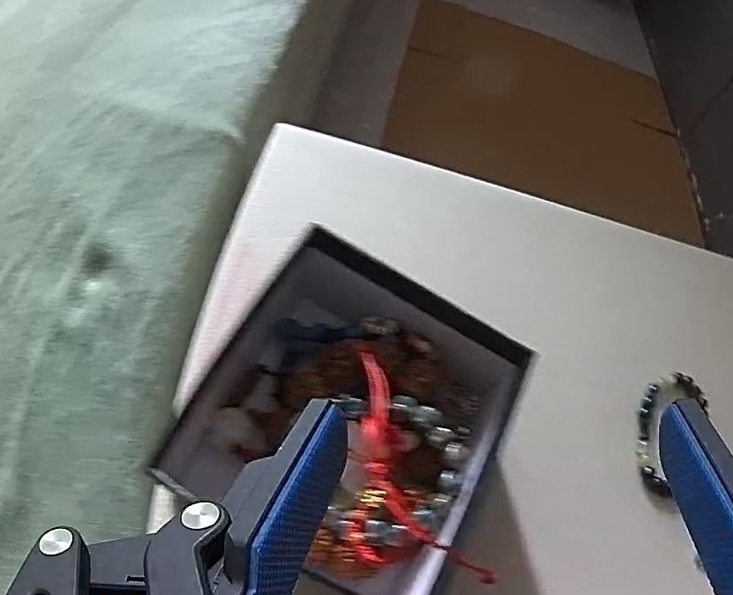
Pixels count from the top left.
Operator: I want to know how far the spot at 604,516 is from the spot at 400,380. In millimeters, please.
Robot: 127
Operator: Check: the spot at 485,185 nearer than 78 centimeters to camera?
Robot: yes
